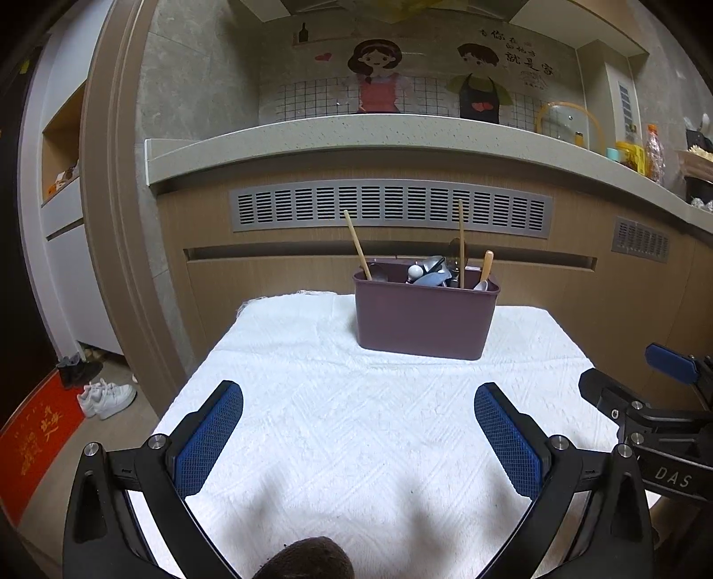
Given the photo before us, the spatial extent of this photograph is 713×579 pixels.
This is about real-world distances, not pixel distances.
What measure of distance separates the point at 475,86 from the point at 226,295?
3.527 feet

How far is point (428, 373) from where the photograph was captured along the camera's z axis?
329 mm

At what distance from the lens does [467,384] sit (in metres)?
0.307

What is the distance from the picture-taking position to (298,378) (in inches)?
12.90

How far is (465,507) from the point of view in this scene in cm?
16.7

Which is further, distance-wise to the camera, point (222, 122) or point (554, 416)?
point (222, 122)

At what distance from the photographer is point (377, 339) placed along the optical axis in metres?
0.371

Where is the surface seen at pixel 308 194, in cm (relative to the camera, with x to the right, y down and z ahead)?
(-8.3, -17.8, 43.2)

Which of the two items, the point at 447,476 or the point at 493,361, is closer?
the point at 447,476

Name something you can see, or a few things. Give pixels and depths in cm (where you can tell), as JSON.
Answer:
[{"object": "wooden-handled spoon", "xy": [485, 269], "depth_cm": 35.6}, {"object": "red mat", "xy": [35, 440]}, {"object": "purple utensil holder", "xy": [425, 319], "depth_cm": 33.8}, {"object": "grey vent", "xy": [392, 206], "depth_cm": 42.8}, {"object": "white cloth", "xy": [356, 427], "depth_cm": 25.9}]

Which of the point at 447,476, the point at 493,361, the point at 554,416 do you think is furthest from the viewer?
the point at 493,361

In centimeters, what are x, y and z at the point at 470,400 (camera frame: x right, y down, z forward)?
(13.0, 11.5, 28.3)

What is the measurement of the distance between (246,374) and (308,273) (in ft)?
0.753

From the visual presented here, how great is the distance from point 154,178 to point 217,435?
57.4cm

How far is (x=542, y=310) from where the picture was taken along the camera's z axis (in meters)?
0.456

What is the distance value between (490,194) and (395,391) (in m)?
0.348

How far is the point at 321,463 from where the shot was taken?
0.220 meters

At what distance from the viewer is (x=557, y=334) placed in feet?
1.249
